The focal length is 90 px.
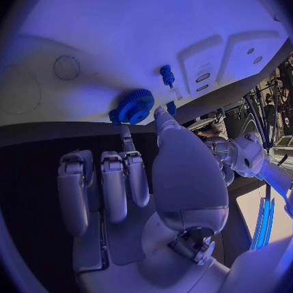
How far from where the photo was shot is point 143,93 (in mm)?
116

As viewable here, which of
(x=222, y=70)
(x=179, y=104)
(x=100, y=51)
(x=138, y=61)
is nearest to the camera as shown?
(x=100, y=51)

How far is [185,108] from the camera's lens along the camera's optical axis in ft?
0.906

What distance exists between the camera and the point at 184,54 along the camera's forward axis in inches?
2.80

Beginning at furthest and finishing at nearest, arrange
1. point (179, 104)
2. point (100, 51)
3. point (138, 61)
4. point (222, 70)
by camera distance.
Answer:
point (179, 104) > point (222, 70) > point (138, 61) > point (100, 51)

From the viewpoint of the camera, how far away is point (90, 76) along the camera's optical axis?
2.68 inches

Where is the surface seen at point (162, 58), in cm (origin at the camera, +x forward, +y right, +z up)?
(7.7, 1.5, 7.2)

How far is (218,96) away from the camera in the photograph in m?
0.240

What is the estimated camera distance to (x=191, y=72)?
9.6 cm

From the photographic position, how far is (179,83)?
0.129 meters

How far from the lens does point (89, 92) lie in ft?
0.281

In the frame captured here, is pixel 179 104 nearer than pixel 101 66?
No

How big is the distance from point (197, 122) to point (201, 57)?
4.908 ft

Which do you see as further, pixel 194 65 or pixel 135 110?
pixel 135 110

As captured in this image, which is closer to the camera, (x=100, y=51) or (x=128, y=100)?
(x=100, y=51)

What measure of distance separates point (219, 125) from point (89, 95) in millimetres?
1691

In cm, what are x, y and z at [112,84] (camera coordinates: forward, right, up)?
(9.1, -3.9, 5.6)

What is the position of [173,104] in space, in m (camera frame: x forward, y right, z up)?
(0.187, 0.060, 0.073)

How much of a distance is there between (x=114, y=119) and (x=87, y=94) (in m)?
0.059

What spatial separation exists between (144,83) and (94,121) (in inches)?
4.29

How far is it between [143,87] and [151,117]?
13.0cm

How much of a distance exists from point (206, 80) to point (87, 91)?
6.91 inches

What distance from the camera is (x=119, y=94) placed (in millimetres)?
112
